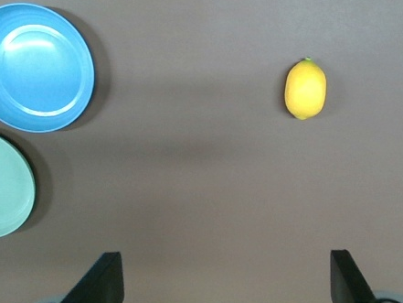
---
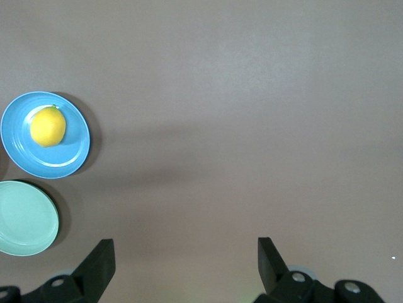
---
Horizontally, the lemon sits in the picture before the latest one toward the right.
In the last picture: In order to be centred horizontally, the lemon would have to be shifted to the right.
